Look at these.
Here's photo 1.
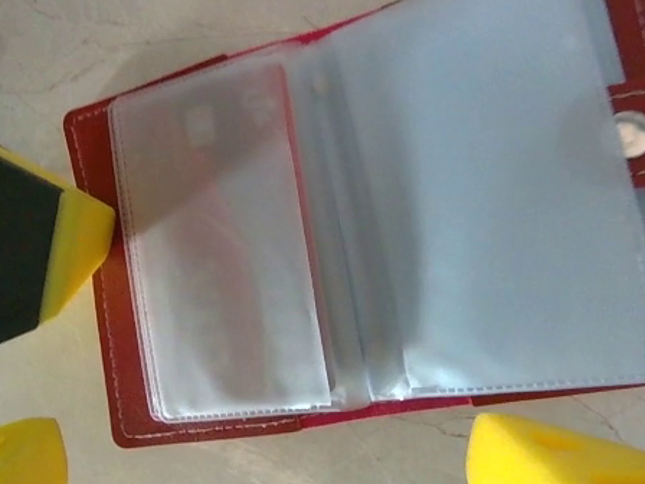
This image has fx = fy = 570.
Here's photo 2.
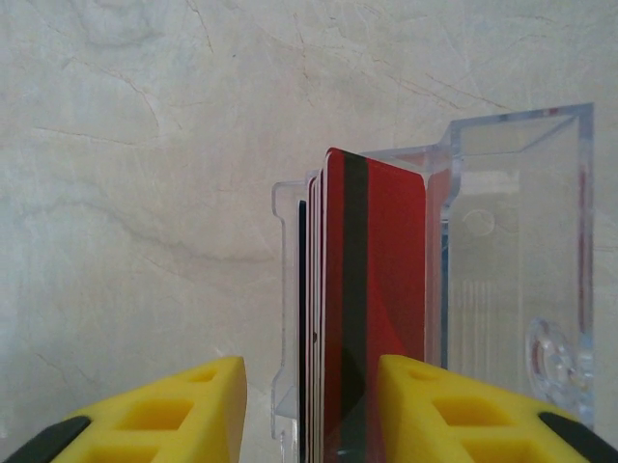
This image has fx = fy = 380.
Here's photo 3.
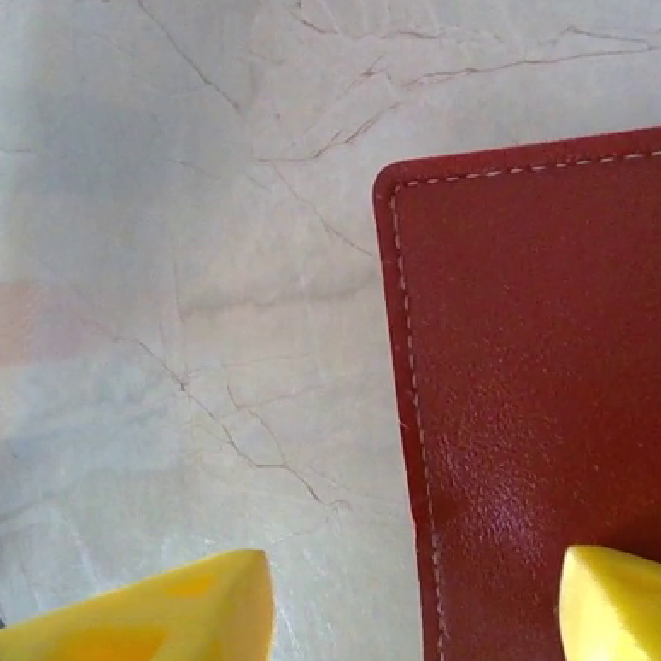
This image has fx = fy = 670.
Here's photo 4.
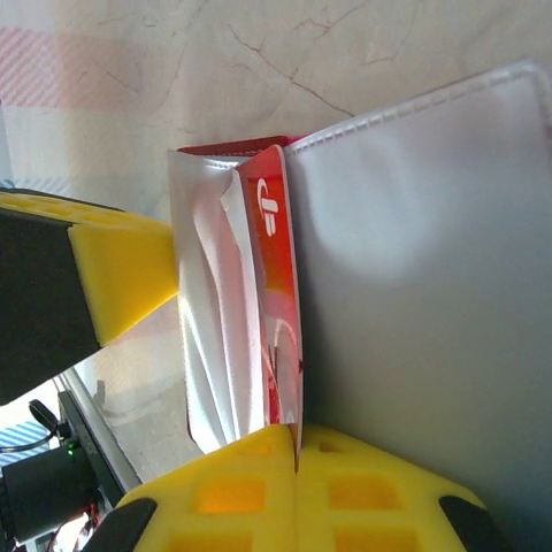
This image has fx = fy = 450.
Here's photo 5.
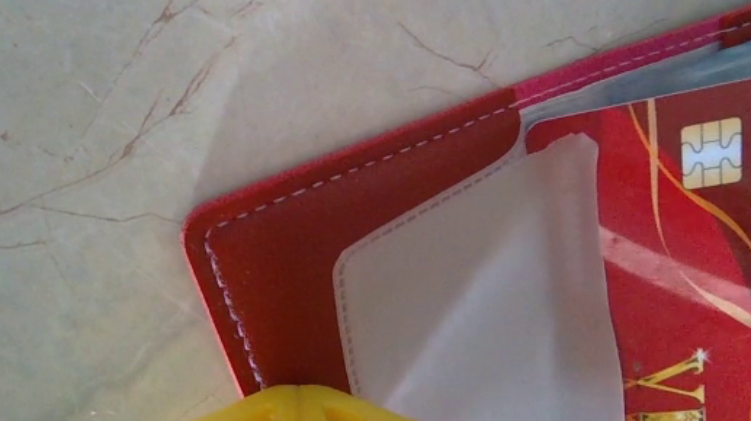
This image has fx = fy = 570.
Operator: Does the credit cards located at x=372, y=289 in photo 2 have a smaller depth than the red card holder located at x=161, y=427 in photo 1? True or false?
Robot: true
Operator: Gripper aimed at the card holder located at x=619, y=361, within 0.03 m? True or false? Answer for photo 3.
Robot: false
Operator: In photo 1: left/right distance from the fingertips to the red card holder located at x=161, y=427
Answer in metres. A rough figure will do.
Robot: left 0.03 m
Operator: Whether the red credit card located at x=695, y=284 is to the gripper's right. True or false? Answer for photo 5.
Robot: true
